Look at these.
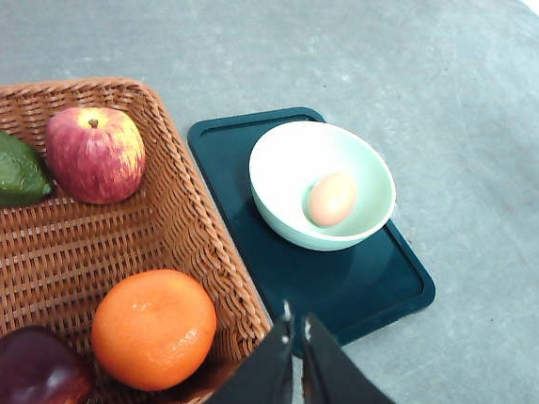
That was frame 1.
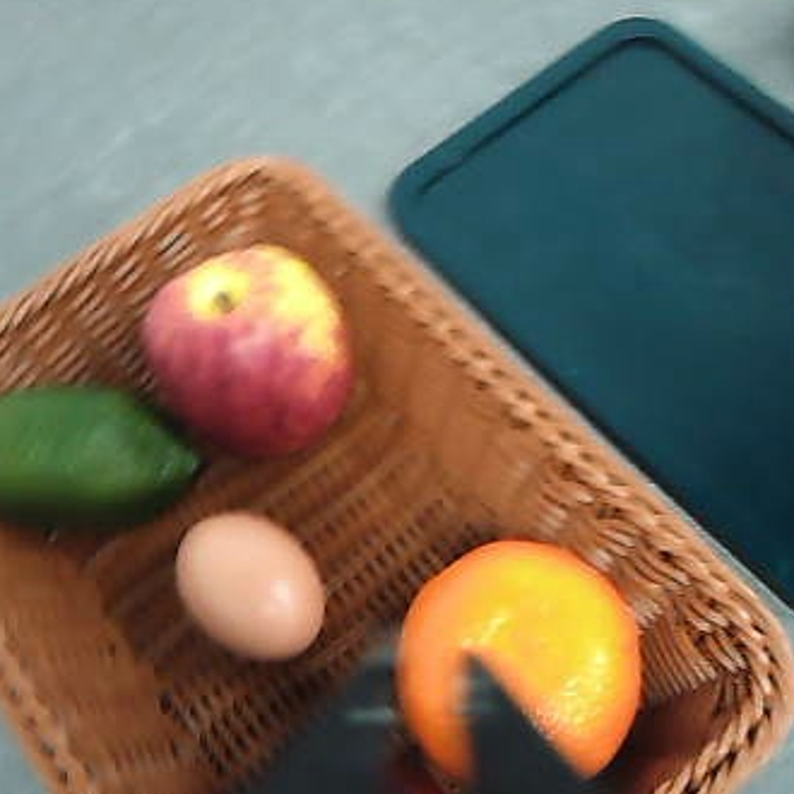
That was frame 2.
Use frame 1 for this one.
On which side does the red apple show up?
left

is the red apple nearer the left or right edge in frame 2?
left

